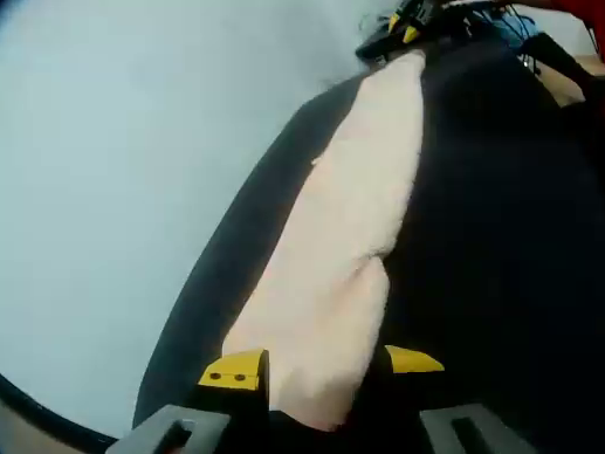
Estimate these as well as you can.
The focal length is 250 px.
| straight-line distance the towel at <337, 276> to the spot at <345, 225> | 59 millimeters |
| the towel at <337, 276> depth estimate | 204 millimeters |
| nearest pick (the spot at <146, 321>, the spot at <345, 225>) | the spot at <345, 225> |
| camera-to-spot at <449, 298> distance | 133 millimeters |
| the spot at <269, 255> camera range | 324 millimeters |
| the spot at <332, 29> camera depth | 1026 millimeters |
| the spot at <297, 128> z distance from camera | 651 millimeters |
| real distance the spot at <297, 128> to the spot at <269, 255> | 453 millimeters |
